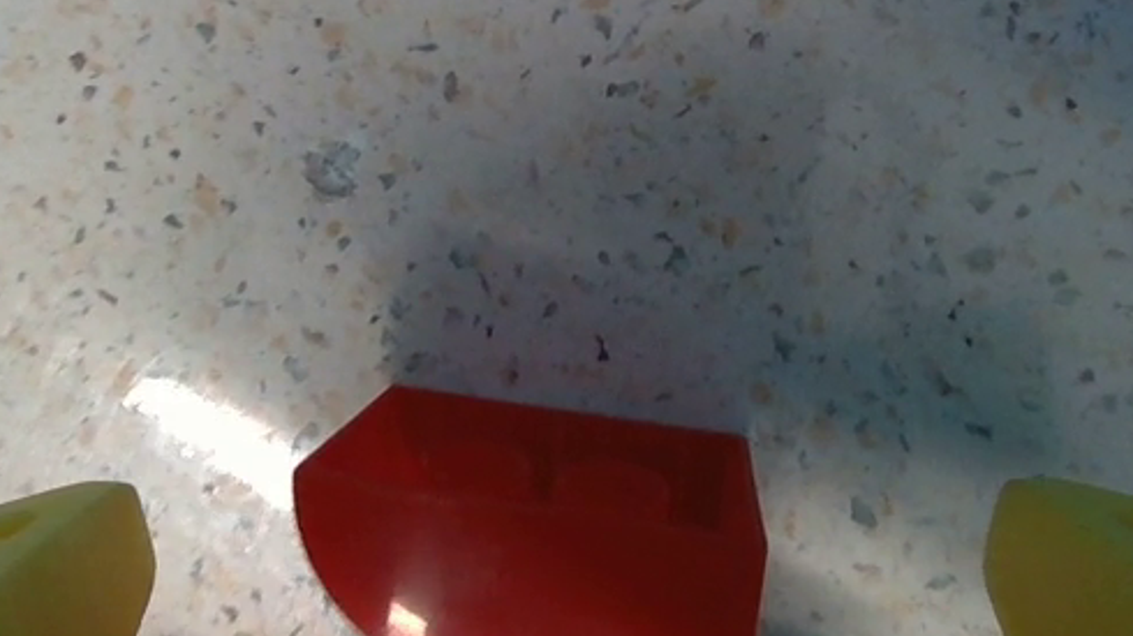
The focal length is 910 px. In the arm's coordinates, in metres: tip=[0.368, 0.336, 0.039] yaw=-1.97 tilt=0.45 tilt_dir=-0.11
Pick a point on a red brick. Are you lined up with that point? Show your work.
Red brick: at (537, 540)
Spot straight below the gripper: (564, 525)
Offset right in the image ~ -0.002 m
Offset up in the image ~ 0.000 m
Image right, in the arm's axes = (cos(yaw), sin(yaw)) = (cos(-1.97), sin(-1.97)) = (-0.389, -0.921)
Image up, in the arm's axes = (-sin(yaw), cos(yaw)) = (0.921, -0.389)
Move = offset right * image right + offset up * image up = -0.002 * (-0.389, -0.921) + 0.000 * (0.921, -0.389) = (0.001, 0.002) m
Target = tip + move = (0.368, 0.336) + (0.001, 0.002) = (0.369, 0.338) m
Distance to move = sqrt(0.001**2 + 0.002**2) = 0.002 m
Lined up (within 0.02 m)? 0.002 < 0.02, so yes
